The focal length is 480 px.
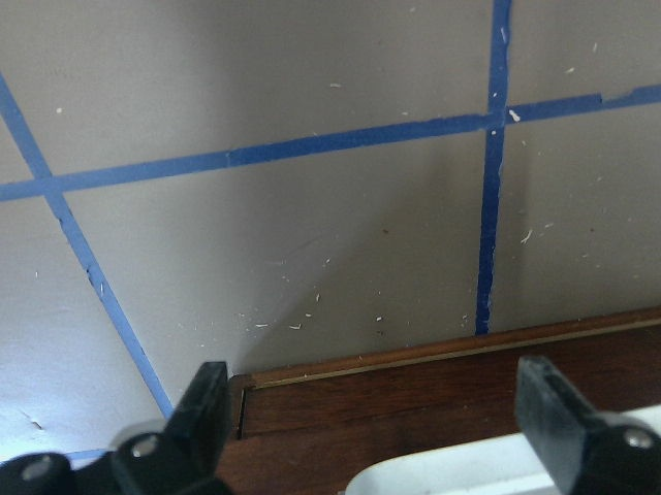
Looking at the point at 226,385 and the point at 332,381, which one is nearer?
the point at 226,385

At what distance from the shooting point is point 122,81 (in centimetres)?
22.9

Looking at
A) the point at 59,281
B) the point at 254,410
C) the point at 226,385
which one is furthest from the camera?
the point at 254,410

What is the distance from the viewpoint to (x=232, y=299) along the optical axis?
0.309 metres

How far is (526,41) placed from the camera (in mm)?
232

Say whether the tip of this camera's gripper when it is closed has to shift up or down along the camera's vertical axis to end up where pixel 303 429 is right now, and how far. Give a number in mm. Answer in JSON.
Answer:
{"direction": "down", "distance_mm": 76}

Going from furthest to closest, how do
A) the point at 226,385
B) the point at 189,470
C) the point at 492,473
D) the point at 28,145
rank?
the point at 28,145, the point at 492,473, the point at 226,385, the point at 189,470

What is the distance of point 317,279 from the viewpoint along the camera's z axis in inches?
12.00

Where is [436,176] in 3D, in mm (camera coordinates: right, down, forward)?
(54, -39, 269)

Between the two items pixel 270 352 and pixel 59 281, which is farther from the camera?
pixel 270 352

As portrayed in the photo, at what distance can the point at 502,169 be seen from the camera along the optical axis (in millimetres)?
269

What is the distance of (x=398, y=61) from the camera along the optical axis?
233 mm

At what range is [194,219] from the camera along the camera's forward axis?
0.274 meters

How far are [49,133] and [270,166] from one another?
0.363 ft

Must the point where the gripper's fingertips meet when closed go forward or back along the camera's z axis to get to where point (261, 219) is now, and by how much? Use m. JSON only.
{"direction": "forward", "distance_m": 0.118}

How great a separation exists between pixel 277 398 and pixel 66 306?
5.77 inches

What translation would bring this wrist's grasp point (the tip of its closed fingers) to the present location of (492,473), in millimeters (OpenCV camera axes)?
(57, 63, 55)

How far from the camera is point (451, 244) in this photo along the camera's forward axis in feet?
0.971

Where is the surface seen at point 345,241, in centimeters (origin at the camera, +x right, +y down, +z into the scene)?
(0.4, -0.3, 29.0)

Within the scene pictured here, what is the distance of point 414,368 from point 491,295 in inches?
2.81

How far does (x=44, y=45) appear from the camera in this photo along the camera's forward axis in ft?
0.716

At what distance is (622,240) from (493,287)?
8.4 cm

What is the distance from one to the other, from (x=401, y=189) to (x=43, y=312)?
0.777ft

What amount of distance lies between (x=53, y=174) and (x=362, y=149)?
0.163 meters

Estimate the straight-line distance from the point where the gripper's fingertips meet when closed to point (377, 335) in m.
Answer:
0.180

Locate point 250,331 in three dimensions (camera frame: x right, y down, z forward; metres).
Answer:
(-0.060, 0.058, 0.326)
